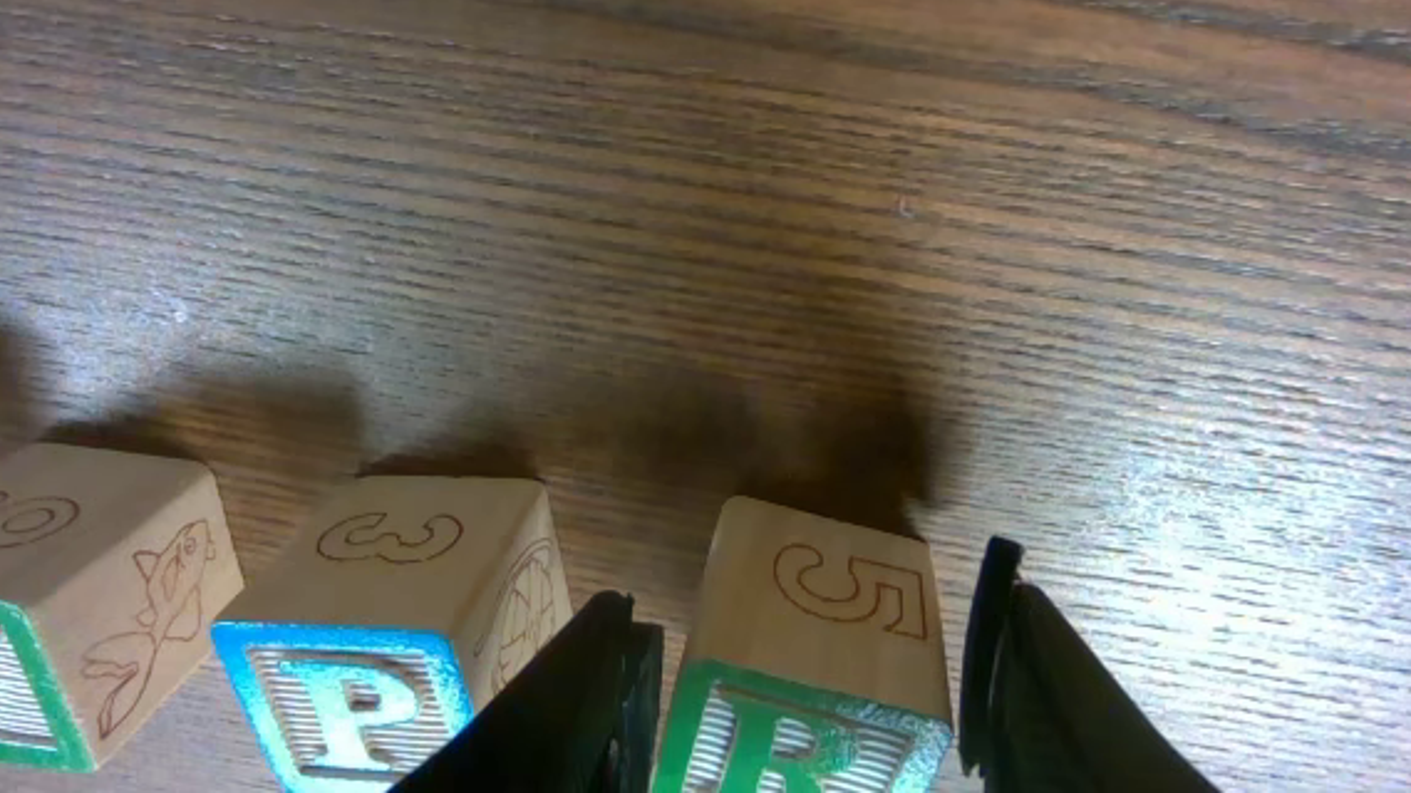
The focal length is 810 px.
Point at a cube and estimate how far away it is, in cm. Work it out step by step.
Location: (812, 709)
Edges: (691, 642), (948, 706)
Size in the image = sqrt((948 - 691)^2 + (706 - 642)^2) = 265 px
Real size: about 2.8 cm
Distance from the camera = focal length * real size / size in the image = 810 * 2.8 / 265 = 8.6 cm
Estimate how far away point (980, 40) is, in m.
0.086
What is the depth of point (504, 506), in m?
0.110
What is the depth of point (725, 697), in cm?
8.5
